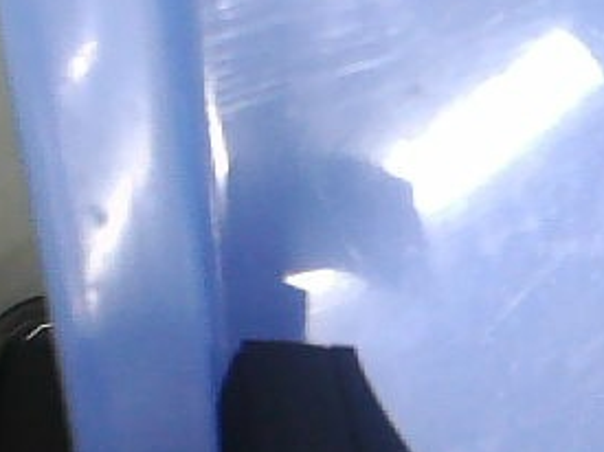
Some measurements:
Judging by depth only, is the point at 457,1 nearer to the viewer than the blue tray at 563,433?
Yes
How much further away from here is the point at 403,321 than the point at 106,106? Answer in cm.
6.9
I need to know if the point at 179,442 is closer than 6 cm to the camera.
No
Camera distance of the point at 587,205? Answer in cm.
15.1
i need the depth for the point at 5,435
Answer in cm.
9.1
What's the spatial distance between the point at 587,205 and the blue tray at 563,433? Answer in cm.
3.5
